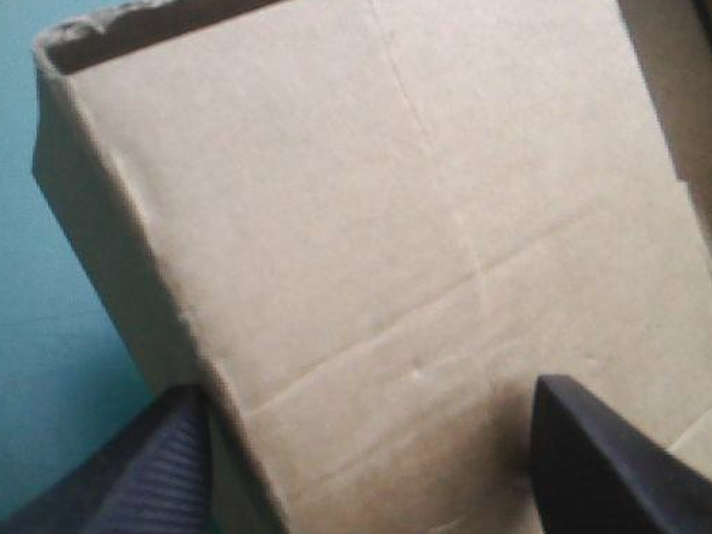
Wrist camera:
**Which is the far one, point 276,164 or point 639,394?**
Point 639,394.

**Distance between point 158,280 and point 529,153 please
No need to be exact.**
About 74 mm.

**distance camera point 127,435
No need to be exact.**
About 98 mm.

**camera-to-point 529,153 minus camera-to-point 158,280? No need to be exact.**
About 31 mm.

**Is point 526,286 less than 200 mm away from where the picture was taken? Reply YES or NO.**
YES.

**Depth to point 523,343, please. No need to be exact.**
About 133 mm.

